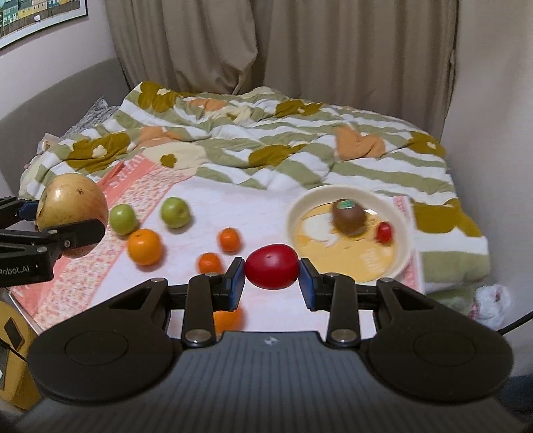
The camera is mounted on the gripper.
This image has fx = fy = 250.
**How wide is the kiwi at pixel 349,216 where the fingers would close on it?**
~54 mm.

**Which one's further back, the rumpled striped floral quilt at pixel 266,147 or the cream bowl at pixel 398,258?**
The rumpled striped floral quilt.

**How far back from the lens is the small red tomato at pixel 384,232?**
~350 mm.

